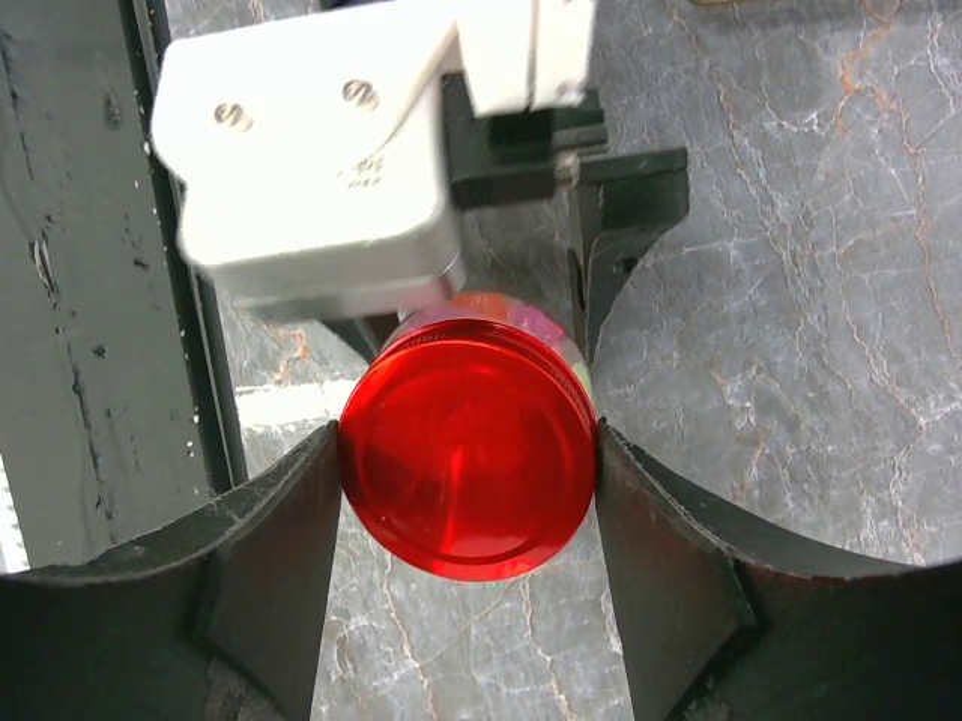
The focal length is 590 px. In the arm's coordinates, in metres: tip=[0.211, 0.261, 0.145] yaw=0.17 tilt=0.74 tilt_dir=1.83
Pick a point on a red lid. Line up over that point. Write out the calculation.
Red lid: at (459, 481)
Going straight down, the gripper lands at: (470, 443)
Error right in the picture ≈ -0.002 m
Error up in the picture ≈ -0.007 m
Picture right, in the arm's axes = (cos(yaw), sin(yaw)) = (cos(0.17), sin(0.17)) = (0.986, 0.169)
Picture up, in the arm's axes = (-sin(yaw), cos(yaw)) = (-0.169, 0.986)
Move = error right · picture right + error up · picture up = -0.002 · (0.986, 0.169) + (-0.007) · (-0.169, 0.986) = (-0.001, -0.007) m
Target = tip + move = (0.211, 0.261) + (-0.001, -0.007) = (0.210, 0.254) m
Length of the move = √((-0.001)² + (-0.007)²) = 0.007 m
Lined up already (within 0.02 m)? 0.007 < 0.02, so yes
